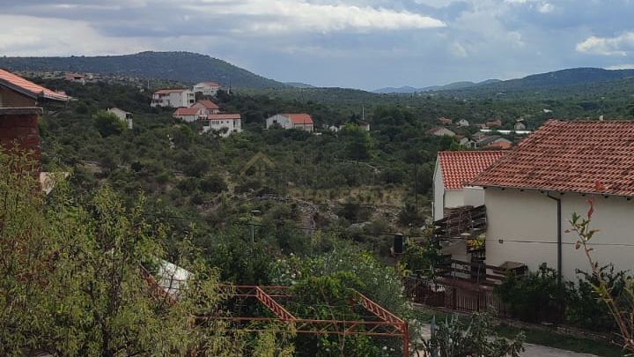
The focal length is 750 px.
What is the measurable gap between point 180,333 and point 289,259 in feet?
32.7

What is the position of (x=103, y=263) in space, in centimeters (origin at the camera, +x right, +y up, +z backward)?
(-193, -76, -677)

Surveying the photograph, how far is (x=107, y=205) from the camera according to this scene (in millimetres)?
7191

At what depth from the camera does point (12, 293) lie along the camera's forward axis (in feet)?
20.3

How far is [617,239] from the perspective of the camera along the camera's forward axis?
17.5m

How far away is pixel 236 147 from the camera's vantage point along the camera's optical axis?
6456 centimetres

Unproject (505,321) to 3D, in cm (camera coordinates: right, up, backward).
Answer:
(486, -367, -1934)

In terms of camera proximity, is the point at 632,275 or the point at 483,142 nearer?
the point at 632,275

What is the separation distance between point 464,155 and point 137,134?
39193 millimetres

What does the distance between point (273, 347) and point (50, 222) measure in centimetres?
235

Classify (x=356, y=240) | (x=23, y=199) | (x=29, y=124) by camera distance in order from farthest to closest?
(x=356, y=240) → (x=29, y=124) → (x=23, y=199)

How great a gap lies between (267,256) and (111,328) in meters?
9.67

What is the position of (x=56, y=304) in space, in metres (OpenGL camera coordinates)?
(-2.21, -1.07, -6.39)

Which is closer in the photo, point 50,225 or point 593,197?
point 50,225

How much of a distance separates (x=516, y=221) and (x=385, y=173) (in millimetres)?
34880

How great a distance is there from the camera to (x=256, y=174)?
52969 millimetres

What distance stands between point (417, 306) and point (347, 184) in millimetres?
31614

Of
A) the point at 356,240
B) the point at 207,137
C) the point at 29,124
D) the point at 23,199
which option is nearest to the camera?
the point at 23,199

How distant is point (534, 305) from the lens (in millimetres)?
18641

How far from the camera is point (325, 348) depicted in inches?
481

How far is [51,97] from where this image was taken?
32.8ft

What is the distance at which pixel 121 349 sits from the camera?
21.4 feet

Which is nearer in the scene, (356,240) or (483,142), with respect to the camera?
(356,240)
